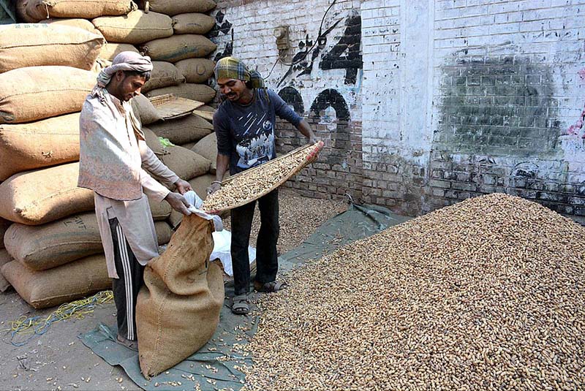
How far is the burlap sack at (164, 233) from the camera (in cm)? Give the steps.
Edge pixels: (163, 221), (163, 245)
True size ~ 20.7 cm
Size in pixels = 245 - 221 = 24 px
Focal length ~ 450 px
Distance from the camera = focal length * true size / size in pixels = 450 * 20.7 / 24 = 388.1 cm
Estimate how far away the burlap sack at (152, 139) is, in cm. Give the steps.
Edge pixels: (142, 127), (165, 154)
True size ~ 33.7 cm
Size in pixels = sqrt((165 - 142)**2 + (154 - 127)**2) = 35 px
Distance from the camera = focal length * true size / size in pixels = 450 * 33.7 / 35 = 433.3 cm
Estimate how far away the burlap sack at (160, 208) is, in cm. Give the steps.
Edge pixels: (150, 209), (172, 209)
True size ~ 18.8 cm
Size in pixels = 172 - 150 = 22 px
Distance from the camera = focal length * true size / size in pixels = 450 * 18.8 / 22 = 384.5 cm
